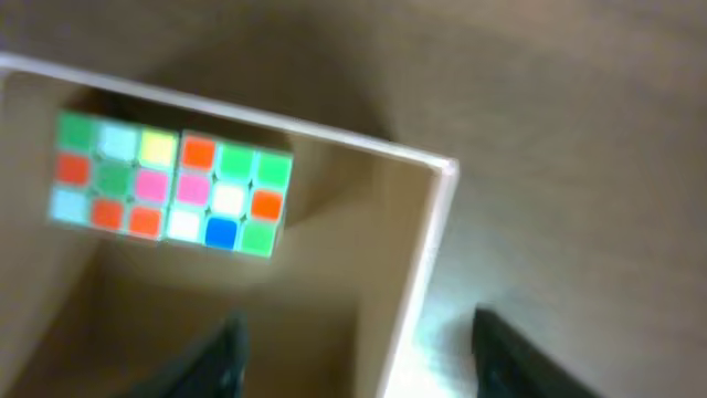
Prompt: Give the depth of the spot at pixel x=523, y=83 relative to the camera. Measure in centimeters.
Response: 25.1 centimeters

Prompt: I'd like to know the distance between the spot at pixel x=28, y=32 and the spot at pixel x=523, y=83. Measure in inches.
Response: 12.6 inches

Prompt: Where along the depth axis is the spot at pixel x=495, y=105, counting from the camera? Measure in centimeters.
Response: 25.2 centimeters

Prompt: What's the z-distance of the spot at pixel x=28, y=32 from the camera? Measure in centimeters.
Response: 21.7 centimeters

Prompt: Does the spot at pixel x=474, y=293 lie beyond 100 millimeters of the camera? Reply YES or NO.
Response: YES

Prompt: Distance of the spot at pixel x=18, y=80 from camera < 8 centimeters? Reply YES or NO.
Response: NO

